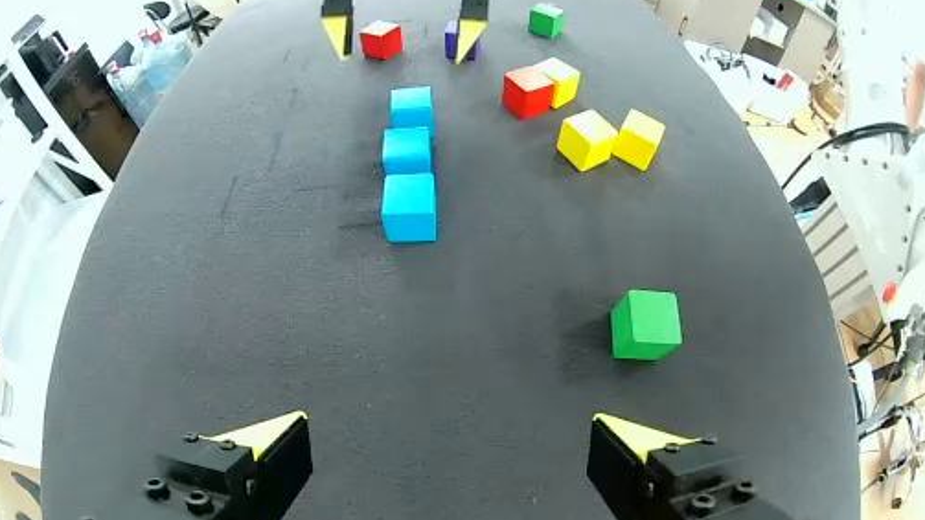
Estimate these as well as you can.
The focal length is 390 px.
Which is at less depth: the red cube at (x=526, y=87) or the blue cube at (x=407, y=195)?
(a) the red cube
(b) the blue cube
b
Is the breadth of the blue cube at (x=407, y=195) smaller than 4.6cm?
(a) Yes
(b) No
a
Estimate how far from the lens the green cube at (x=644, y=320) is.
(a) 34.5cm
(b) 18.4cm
b
